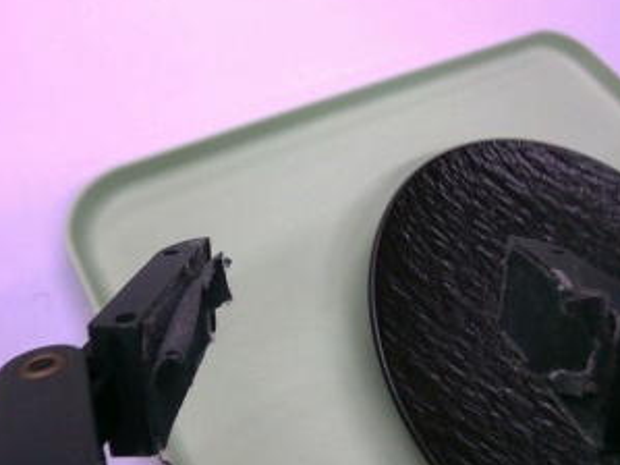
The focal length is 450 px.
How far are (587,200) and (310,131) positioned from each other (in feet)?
0.533

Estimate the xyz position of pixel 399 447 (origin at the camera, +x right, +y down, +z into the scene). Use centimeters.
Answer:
(3.7, 9.0, 18.6)

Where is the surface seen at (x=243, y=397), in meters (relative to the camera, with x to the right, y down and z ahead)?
(-0.027, 0.067, 0.184)

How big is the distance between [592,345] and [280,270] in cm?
15.3

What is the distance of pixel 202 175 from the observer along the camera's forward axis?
0.751 ft

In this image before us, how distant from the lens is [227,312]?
19.9 cm

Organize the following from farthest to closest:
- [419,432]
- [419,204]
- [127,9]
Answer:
[127,9] → [419,204] → [419,432]

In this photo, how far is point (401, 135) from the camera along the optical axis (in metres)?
0.267

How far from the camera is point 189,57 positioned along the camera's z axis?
10.60 inches

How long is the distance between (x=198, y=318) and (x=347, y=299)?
130 mm

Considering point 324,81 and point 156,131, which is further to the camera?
point 324,81

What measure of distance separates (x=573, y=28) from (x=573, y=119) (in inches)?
4.37

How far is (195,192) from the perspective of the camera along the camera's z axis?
224 millimetres

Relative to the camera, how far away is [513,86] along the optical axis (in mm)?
310

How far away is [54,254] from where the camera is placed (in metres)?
0.200

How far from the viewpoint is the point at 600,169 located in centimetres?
25.4

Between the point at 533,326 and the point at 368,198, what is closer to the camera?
the point at 533,326

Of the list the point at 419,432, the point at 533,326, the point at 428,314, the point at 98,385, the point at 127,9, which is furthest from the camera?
the point at 127,9

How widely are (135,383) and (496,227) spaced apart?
0.203m

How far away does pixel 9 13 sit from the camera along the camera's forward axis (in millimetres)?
260

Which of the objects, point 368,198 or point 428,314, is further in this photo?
point 368,198

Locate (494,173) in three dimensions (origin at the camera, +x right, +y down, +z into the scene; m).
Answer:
(0.100, -0.032, 0.241)

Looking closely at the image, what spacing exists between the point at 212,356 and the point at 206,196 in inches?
3.08
